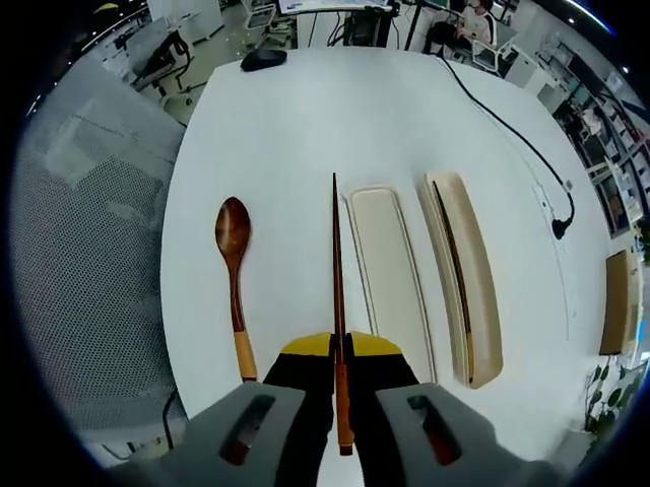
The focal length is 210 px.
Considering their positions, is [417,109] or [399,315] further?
[417,109]

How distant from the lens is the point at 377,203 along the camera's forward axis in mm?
223

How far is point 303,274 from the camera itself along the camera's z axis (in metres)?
0.20

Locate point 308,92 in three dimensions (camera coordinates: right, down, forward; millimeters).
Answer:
(-44, -233, 289)

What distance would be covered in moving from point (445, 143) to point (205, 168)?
335 mm

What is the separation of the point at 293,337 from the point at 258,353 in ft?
0.12

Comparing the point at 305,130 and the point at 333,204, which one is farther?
the point at 305,130

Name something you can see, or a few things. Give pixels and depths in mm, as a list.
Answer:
- deeper trough [462, 284]: 189 mm
- wooden spoon [235, 279]: 185 mm
- shallow flat tray [387, 279]: 197 mm

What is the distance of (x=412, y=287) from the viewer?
0.20 m

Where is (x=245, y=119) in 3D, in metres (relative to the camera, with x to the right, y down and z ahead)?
(-0.134, -0.175, 0.265)

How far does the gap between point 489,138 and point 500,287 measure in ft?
0.87

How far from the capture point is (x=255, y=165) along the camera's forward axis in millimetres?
235

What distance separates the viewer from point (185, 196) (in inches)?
8.63

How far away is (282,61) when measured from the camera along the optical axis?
324mm

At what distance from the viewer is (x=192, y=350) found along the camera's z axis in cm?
16.2

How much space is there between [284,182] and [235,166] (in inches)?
2.85

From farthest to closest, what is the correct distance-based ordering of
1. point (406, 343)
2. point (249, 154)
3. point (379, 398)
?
point (249, 154), point (406, 343), point (379, 398)

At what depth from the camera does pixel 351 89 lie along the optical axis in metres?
0.30
